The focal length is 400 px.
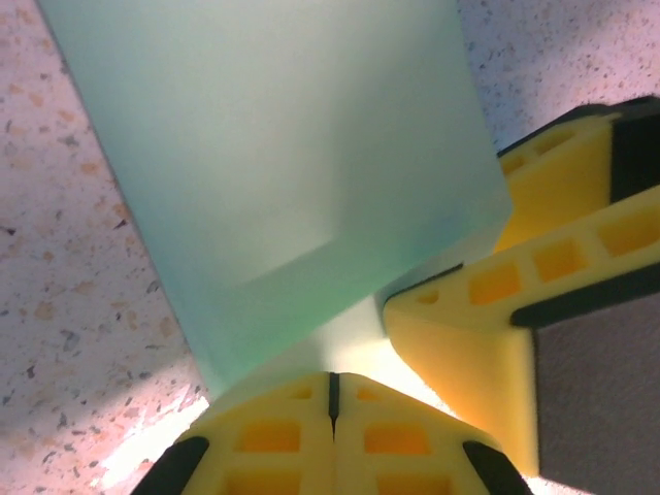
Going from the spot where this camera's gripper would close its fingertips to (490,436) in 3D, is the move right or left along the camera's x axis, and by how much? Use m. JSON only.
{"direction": "right", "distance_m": 0.024}

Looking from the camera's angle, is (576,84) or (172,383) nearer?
(172,383)

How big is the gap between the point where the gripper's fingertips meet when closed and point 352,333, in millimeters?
27

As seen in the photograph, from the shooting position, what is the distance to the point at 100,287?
0.094m

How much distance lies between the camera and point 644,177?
0.098m

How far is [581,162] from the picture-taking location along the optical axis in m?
0.099

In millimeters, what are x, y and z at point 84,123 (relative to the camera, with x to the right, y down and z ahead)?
(-54, -27, 87)

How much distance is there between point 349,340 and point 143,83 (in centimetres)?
8.6

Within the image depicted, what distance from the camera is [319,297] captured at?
115 mm

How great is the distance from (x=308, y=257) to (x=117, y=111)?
2.30 inches

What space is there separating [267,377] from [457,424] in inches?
2.48

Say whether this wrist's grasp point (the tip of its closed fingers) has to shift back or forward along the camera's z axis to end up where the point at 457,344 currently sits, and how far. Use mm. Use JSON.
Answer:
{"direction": "back", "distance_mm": 18}

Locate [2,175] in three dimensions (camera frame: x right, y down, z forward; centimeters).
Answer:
(-6.8, -1.5, 8.2)

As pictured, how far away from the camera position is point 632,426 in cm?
6.4

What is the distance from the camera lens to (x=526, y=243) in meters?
0.079

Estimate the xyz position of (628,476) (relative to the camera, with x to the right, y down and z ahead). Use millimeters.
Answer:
(51, 40, 69)

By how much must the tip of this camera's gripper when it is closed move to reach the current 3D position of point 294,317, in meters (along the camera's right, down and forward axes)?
(-0.011, -0.014, 0.022)

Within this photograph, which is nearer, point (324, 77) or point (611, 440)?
point (611, 440)

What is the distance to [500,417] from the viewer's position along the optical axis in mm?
73

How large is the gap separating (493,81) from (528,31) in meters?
0.027

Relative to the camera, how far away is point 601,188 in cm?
10.1

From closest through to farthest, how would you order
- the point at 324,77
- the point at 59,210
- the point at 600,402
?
the point at 600,402 < the point at 59,210 < the point at 324,77

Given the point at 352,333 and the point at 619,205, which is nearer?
the point at 619,205

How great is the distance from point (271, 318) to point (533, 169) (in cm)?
8.1

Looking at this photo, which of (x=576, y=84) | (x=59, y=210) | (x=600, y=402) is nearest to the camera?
(x=600, y=402)

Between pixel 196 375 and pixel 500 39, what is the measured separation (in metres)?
0.150

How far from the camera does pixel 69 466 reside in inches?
3.78
